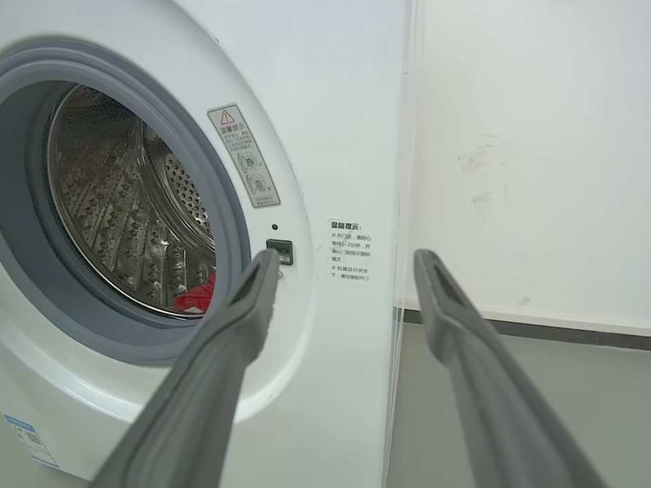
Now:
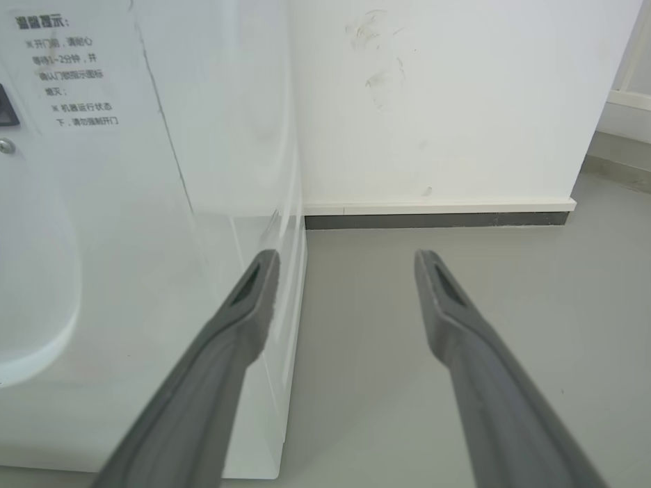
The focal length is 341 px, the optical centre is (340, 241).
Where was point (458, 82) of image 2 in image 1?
[561, 207]
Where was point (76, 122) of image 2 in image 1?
[342, 276]
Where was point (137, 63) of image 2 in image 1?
[392, 252]
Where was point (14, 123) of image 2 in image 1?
[290, 263]
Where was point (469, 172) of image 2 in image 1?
[569, 288]
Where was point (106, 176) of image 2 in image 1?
[346, 307]
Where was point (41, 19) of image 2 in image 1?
[346, 224]
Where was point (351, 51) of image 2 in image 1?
[462, 176]
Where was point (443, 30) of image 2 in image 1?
[548, 164]
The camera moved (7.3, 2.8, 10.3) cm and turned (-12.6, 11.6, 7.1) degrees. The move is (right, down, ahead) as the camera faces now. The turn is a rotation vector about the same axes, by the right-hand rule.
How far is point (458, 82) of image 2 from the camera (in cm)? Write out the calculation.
Match in image 1: (561, 207)
Lens distortion: small
Without the rotation = (561, 207) rotated by (12.6, -11.6, -7.1) degrees = (472, 114)
Shift in y = 114 - 82 = 32 px
Pixels from centre = 114 - 241 = -127 px
Depth = (focal length × move down - pixels from centre × move ahead) / shift = (341 × 2.8 - (-127) × 10.3) / 32 = (954.8 - (-1308.1)) / 32 = 2262.9 / 32 = 70.7 cm
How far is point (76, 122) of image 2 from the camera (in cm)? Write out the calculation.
Match in image 1: (342, 276)
Lens distortion: small
Without the rotation = (342, 276) rotated by (12.6, -11.6, -7.1) degrees = (272, 204)
Shift in x = 272 - 76 = 196 px
Pixels from centre = 272 - 340 = -68 px
Depth = (focal length × move right - pixels from centre × move ahead) / shift = (341 × 7.3 - (-68) × 10.3) / 196 = (2489.3 - (-700.4)) / 196 = 3189.7 / 196 = 16.3 cm
